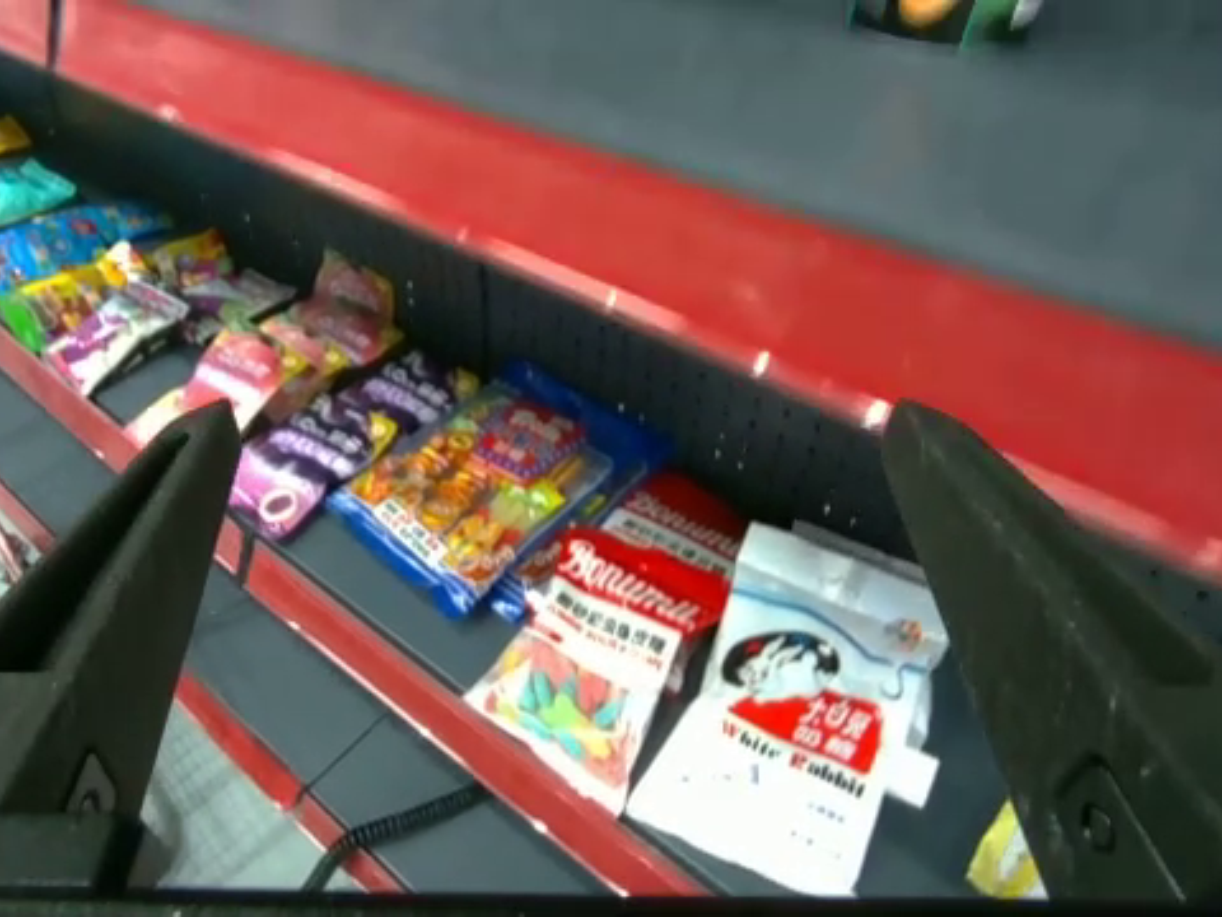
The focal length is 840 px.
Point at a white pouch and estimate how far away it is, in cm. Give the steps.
Location: (800, 689)
Endpoints: (748, 866), (884, 559)
Size in the image = √((884 − 748)² + (866 − 559)²) = 336 px
Actual size ≈ 22.3 cm
Depth = focal length × actual size ÷ size in the image = 840 × 22.3 ÷ 336 = 55.8 cm
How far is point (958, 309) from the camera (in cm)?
18.9
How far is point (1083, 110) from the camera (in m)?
0.262
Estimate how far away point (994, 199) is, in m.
0.213
